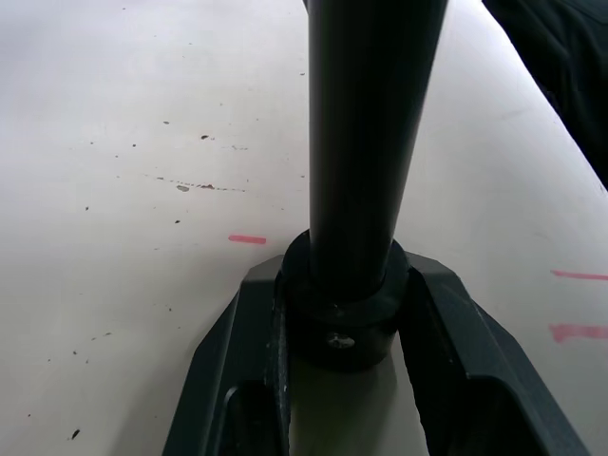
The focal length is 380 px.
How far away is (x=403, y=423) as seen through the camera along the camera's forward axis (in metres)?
0.08

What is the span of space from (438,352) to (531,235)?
7.9 centimetres

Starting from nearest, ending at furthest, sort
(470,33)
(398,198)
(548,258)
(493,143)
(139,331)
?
(398,198)
(139,331)
(548,258)
(493,143)
(470,33)

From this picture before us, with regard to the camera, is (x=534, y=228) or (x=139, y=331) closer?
(x=139, y=331)

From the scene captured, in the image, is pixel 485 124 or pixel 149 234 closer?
pixel 149 234

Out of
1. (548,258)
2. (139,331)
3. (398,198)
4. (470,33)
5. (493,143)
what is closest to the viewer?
(398,198)

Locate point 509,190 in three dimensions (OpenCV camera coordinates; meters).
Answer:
(0.073, -0.013, 0.136)

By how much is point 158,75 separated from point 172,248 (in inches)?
3.87

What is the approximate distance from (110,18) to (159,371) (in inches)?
7.53

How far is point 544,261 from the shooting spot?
115 mm

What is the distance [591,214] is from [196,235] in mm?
135

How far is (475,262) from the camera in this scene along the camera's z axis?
112mm

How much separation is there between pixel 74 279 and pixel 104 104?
82mm

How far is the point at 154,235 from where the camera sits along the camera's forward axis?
0.11 m

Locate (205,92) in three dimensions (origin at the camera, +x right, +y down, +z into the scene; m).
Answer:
(-0.043, -0.057, 0.160)

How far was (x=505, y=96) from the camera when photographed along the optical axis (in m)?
0.18

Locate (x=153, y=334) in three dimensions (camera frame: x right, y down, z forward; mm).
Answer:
(-36, 25, 88)

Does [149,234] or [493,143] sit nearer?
[149,234]

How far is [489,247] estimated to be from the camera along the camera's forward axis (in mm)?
116

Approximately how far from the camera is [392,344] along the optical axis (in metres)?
0.09

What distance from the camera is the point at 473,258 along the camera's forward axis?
0.11 meters

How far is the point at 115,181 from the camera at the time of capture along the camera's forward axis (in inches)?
4.71
